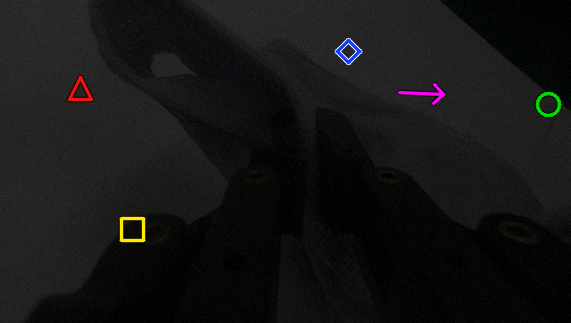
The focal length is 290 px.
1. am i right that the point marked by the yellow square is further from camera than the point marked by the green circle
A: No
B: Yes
A
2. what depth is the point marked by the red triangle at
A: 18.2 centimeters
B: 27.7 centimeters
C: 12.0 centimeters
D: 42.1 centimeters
A
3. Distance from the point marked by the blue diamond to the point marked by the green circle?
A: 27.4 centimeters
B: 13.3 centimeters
A
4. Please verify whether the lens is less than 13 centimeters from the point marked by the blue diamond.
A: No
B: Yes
A
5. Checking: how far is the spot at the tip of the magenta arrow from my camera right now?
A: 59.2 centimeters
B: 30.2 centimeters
B
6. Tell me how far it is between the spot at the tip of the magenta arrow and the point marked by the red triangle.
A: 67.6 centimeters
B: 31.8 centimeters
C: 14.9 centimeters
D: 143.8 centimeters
B
